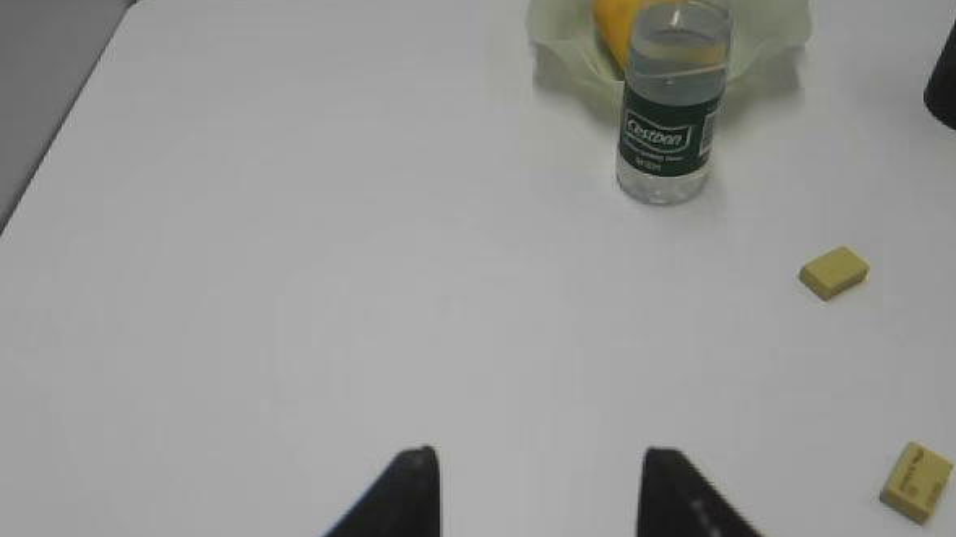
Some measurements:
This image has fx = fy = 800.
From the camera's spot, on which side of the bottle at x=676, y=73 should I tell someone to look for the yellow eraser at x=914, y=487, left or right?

right

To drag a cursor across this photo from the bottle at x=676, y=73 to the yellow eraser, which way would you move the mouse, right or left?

right

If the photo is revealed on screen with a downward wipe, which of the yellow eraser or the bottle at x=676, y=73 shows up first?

the bottle

